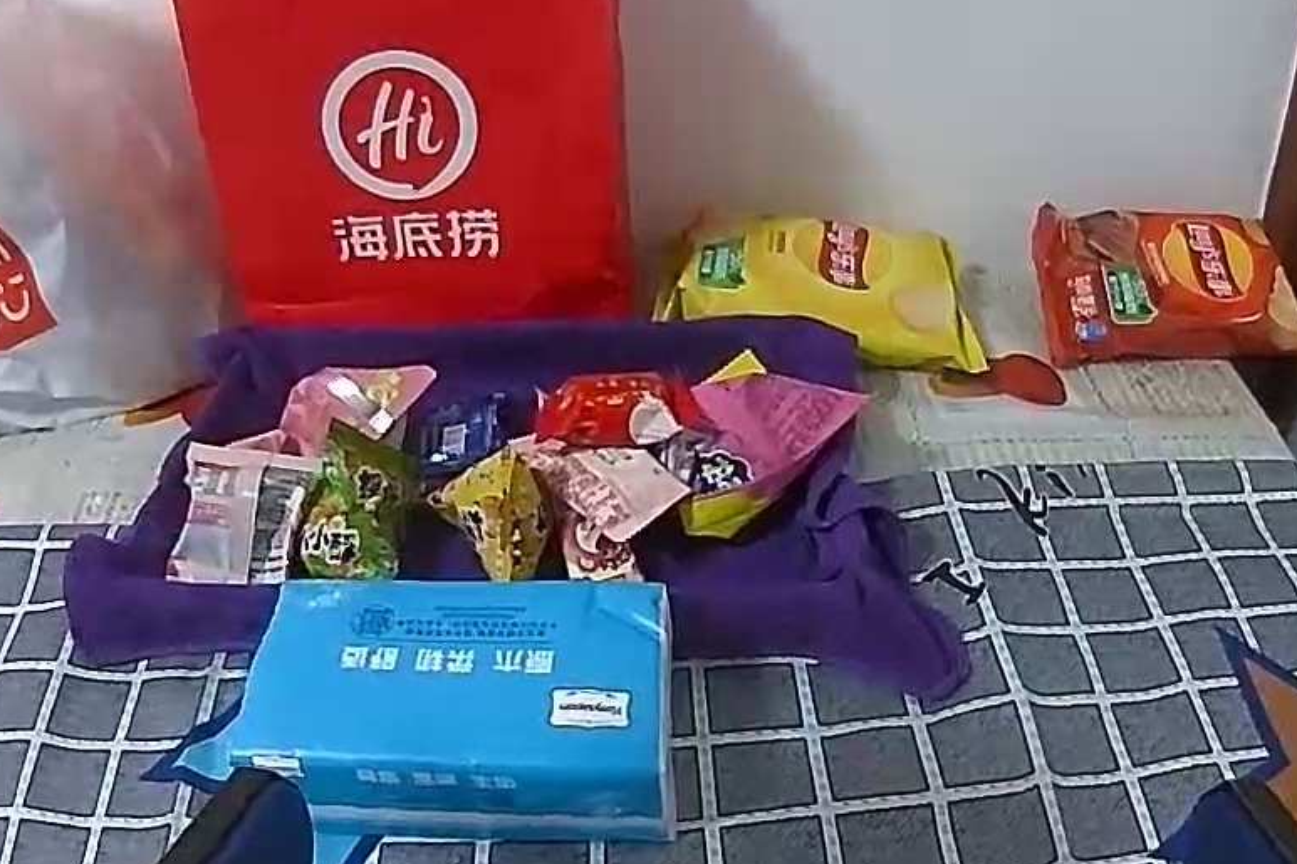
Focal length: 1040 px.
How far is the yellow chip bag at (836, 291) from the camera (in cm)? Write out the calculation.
Physical size: about 17.0 cm
Opposite edges: (675, 271), (963, 307)
Size in pixels = sqrt((963 - 675)^2 + (307 - 271)^2) = 290 px
Depth = focal length * physical size / size in pixels = 1040 * 17.0 / 290 = 61.0 cm
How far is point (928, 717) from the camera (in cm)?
40.7
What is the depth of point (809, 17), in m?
0.582
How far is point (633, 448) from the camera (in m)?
0.459
